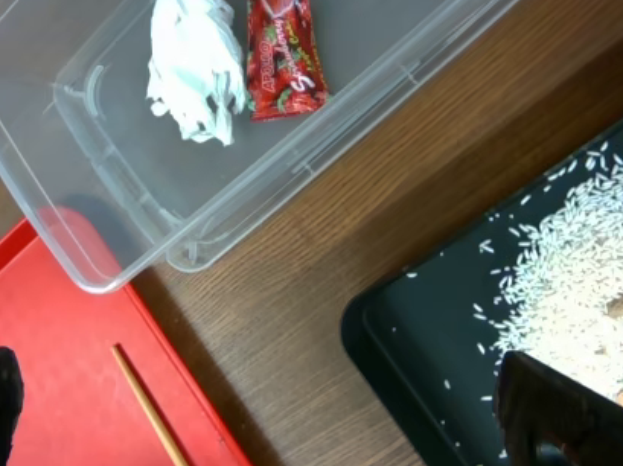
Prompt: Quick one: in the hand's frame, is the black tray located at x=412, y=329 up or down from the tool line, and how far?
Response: The up/down move of the end effector in its own frame that lines it up with the black tray located at x=412, y=329 is 133 millimeters down.

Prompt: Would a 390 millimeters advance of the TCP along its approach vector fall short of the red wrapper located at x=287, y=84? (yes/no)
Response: No

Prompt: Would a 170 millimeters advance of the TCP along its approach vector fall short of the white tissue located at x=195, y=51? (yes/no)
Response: Yes

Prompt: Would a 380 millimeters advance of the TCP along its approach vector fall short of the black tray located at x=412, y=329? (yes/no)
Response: No

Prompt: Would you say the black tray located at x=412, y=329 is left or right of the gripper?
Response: Pretty sure it's right.

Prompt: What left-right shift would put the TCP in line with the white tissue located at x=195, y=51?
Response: 42 millimeters left to line up with the white tissue located at x=195, y=51.

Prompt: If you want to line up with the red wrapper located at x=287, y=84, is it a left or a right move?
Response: I'd say right.

